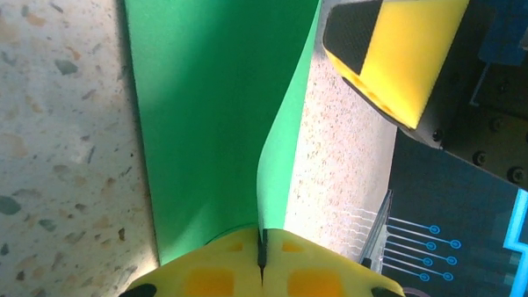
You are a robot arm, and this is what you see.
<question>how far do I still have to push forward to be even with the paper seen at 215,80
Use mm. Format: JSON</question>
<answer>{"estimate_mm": 31}</answer>
